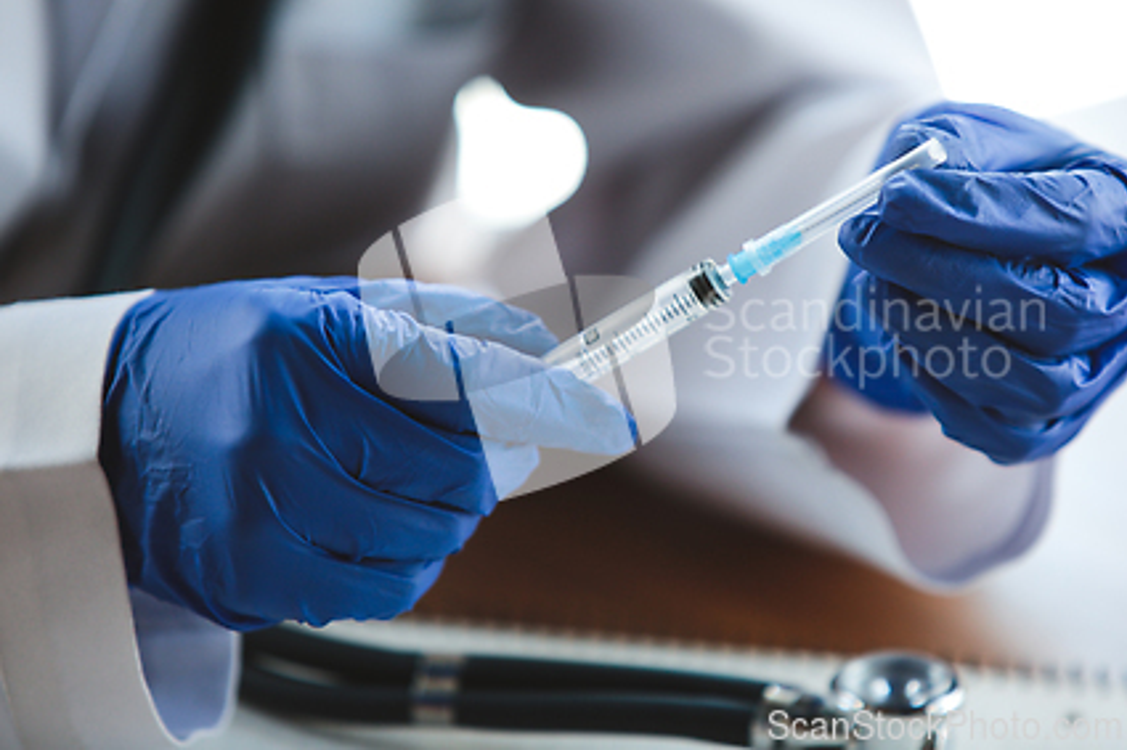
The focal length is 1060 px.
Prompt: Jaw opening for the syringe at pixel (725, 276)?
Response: 0.009 metres.

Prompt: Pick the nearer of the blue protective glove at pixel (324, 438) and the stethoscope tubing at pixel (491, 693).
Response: The blue protective glove.

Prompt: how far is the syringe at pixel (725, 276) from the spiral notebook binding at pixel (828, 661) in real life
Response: 0.149 metres.

